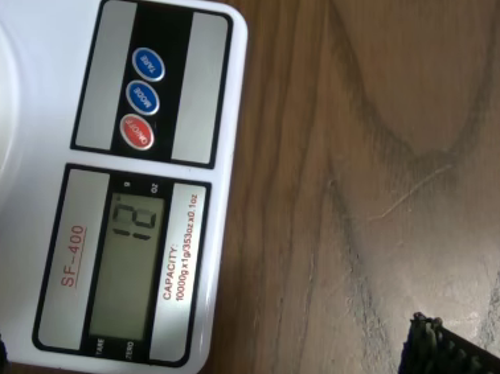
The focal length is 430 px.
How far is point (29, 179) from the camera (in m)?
0.16
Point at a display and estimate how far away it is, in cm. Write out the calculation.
Position in the image: (132, 229)
Opposite edges: (115, 337), (139, 195)
Size in the image = √((139 - 115)² + (337 - 195)²) = 144 px
True size ≈ 5.2 cm
Depth = focal length × true size / size in the image = 430 × 5.2 / 144 = 15.5 cm
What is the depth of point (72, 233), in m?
0.16
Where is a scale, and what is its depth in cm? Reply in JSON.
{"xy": [60, 230], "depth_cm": 15.8}
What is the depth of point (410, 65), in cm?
18.6
